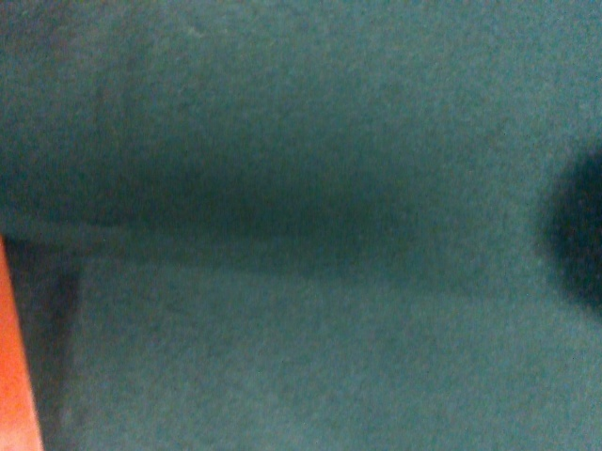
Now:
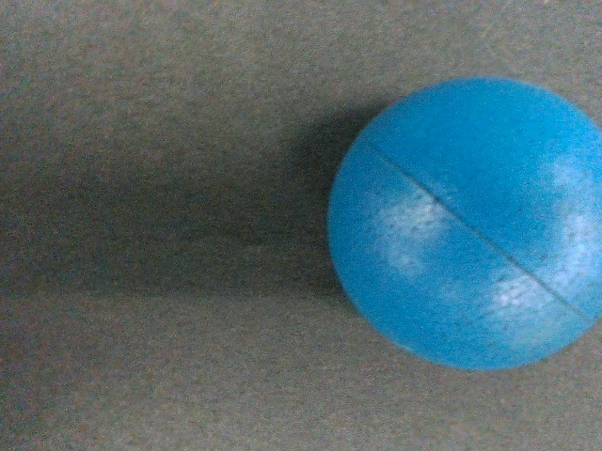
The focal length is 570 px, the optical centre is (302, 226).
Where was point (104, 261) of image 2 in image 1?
[402, 258]
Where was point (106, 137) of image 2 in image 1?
[414, 152]
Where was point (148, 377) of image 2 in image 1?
[430, 363]
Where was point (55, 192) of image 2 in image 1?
[365, 195]
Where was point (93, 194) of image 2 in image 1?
[398, 199]
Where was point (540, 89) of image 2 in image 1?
out of view
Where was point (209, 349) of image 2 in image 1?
[487, 344]
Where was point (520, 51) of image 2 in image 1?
out of view
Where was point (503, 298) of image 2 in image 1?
out of view
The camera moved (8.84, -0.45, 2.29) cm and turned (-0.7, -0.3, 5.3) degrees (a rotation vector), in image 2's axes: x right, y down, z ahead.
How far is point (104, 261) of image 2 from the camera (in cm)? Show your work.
In image 1: (402, 258)
Lens distortion: small
With the camera's turn undone = (402, 258) rotated by (0.7, 0.3, -5.3) degrees = (407, 242)
Shift in x = 407 − 104 = 303 px
Pixels from centre = 407 − 302 = 105 px
Depth = (focal length × move right − pixels from centre × move ahead) ÷ shift = (570 × 8.84 − 105 × 2.29) ÷ 303 = (5038.8 − 240.45) ÷ 303 = 4798.35 ÷ 303 = 15.8 cm
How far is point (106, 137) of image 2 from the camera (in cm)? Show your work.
In image 1: (414, 152)
Lens distortion: small
With the camera's turn undone = (414, 152) rotated by (0.7, 0.3, -5.3) degrees = (410, 135)
Shift in x = 410 − 106 = 304 px
Pixels from centre = 410 − 302 = 108 px
Depth = (focal length × move right − pixels from centre × move ahead) ÷ shift = (570 × 8.84 − 108 × 2.29) ÷ 304 = (5038.8 − 247.32) ÷ 304 = 4791.48 ÷ 304 = 15.8 cm
